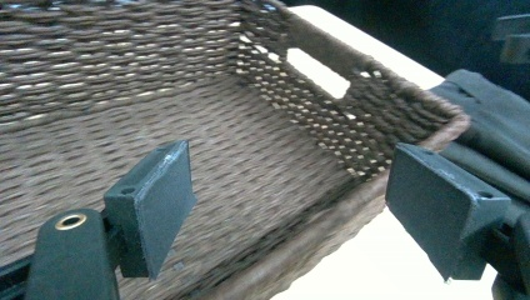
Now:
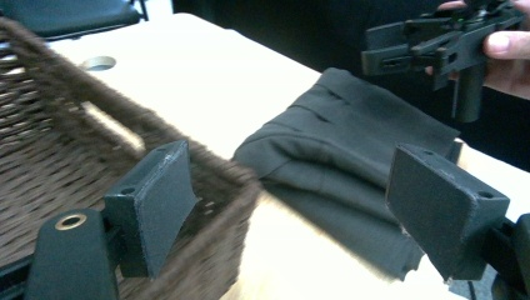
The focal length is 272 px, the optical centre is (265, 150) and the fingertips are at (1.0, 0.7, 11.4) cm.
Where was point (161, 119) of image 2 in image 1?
[381, 64]
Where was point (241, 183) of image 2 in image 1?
[452, 115]
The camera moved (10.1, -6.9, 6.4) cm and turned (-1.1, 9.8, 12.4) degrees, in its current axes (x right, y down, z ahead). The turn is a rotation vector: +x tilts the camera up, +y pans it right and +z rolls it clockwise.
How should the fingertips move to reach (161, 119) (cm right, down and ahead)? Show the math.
Same point in image 1: (381, 64)
Lens distortion: small
Corrected for the turn = (381, 64) rotated by (1.1, -9.8, -12.4) degrees = (310, 46)
Shift in x = 310 - 161 = 149 px
Pixels from centre = 310 - 265 = 45 px
Depth = (focal length · move right - pixels from centre · move ahead) / shift = (272 · 10.1 - 45 · 6.4) / 149 = (2747.2 - 288) / 149 = 2459.2 / 149 = 16.5 cm
Right of the camera = (x - centre x) · depth / focal length = (161 - 265) · 16.5 / 272 = -6.3 cm
Down from the camera = (y - centre y) · depth / focal length = (119 - 150) · 16.5 / 272 = -1.9 cm
From the fingertips = (right, down, depth) - fingertips = (-6.3, -1.9, 16.5) - (1.0, 0.7, 11.4) = (-7.3, -2.6, 5.1) cm
Between the fingers? no
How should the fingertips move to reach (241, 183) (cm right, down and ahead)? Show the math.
Same point in image 1: (452, 115)
Lens distortion: small
Corrected for the turn = (452, 115) rotated by (1.1, -9.8, -12.4) degrees = (380, 82)
Shift in x = 380 - 241 = 139 px
Pixels from centre = 380 - 265 = 115 px
Depth = (focal length · move right - pixels from centre · move ahead) / shift = (272 · 10.1 - 115 · 6.4) / 139 = (2747.2 - 736) / 139 = 2011.2 / 139 = 14.5 cm
Right of the camera = (x - centre x) · depth / focal length = (241 - 265) · 14.5 / 272 = -1.3 cm
Down from the camera = (y - centre y) · depth / focal length = (183 - 150) · 14.5 / 272 = 1.8 cm
From the fingertips = (right, down, depth) - fingertips = (-1.3, 1.8, 14.5) - (1.0, 0.7, 11.4) = (-2.3, 1.1, 3.1) cm
Between the fingers? no
